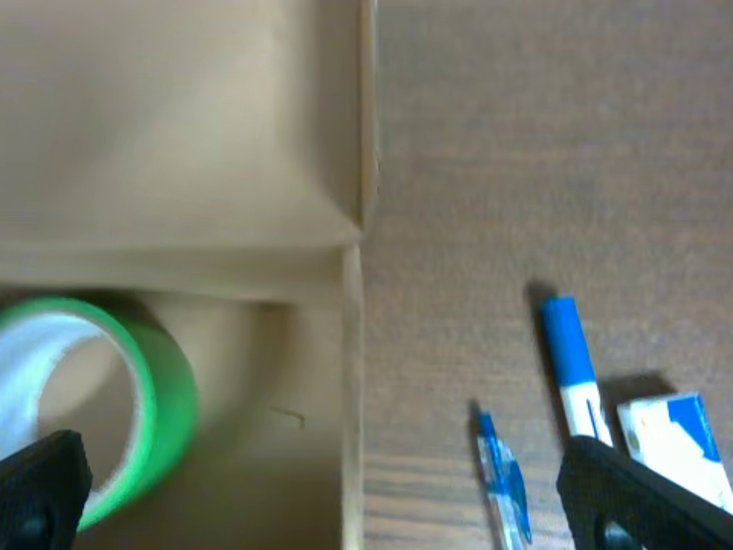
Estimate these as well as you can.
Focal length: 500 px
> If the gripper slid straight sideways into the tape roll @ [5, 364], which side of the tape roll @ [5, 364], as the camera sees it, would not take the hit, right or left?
Left
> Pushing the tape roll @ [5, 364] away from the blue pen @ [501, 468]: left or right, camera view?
Left
